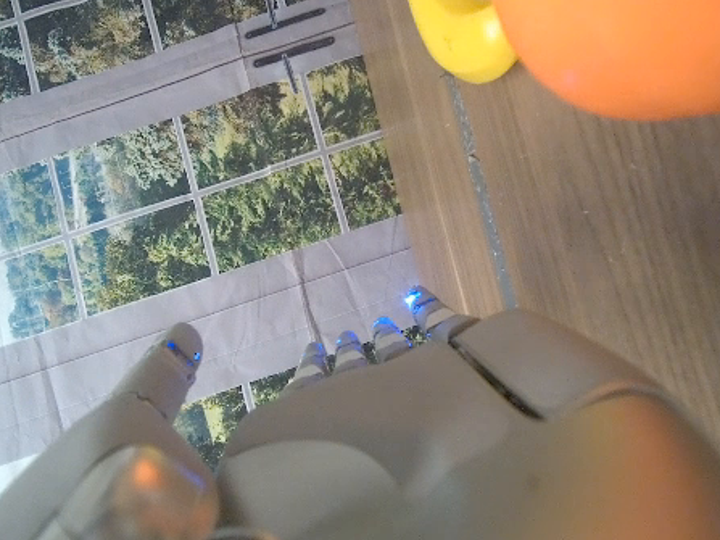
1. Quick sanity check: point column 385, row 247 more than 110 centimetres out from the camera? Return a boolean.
False
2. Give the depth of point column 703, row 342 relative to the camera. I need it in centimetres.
13.5 centimetres.
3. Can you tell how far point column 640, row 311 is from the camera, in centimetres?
15.7 centimetres.
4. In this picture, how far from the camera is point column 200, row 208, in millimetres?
516 millimetres.
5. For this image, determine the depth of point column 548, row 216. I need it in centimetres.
20.1 centimetres.
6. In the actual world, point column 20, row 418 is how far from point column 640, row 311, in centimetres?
69.1 centimetres.
